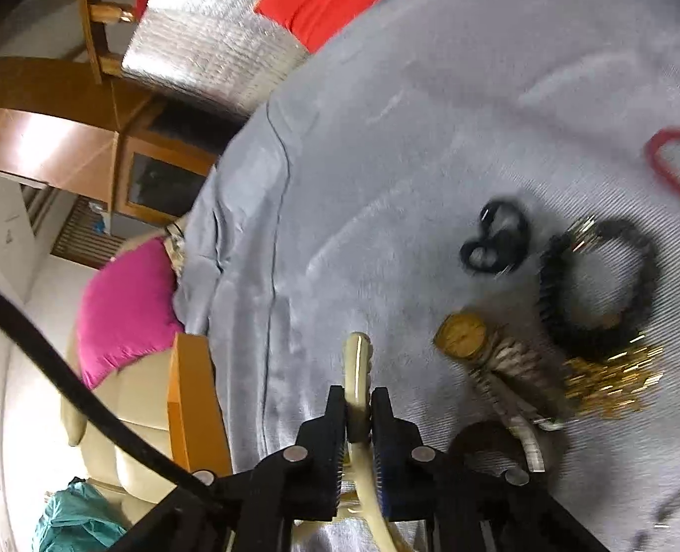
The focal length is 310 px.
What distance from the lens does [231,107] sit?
2.996 feet

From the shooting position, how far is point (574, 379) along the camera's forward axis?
8.0 centimetres

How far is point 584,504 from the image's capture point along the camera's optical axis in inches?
2.31

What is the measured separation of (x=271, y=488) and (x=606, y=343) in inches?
4.42

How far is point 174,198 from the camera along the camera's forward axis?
3.270 feet

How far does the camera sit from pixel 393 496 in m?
0.06

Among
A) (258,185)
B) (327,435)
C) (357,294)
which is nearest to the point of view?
(327,435)

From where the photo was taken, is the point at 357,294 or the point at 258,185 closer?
the point at 357,294

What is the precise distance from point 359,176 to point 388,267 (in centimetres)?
10.9

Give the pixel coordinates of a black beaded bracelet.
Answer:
[597, 282]

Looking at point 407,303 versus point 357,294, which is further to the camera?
point 357,294

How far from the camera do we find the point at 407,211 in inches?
7.61

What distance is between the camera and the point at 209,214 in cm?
66.9

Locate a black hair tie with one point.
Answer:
(498,238)

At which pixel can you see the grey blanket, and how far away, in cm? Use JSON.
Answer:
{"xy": [398, 139], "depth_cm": 22.9}

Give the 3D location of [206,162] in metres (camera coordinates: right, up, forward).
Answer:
(-0.428, 0.377, 0.875)

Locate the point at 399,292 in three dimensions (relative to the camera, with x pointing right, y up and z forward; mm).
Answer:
(35, -10, 178)

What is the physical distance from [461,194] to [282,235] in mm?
267

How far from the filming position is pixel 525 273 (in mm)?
115

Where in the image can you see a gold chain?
(606, 377)

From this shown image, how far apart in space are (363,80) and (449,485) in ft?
1.42

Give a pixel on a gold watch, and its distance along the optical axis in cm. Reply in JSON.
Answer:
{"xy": [463, 337], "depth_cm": 12.4}
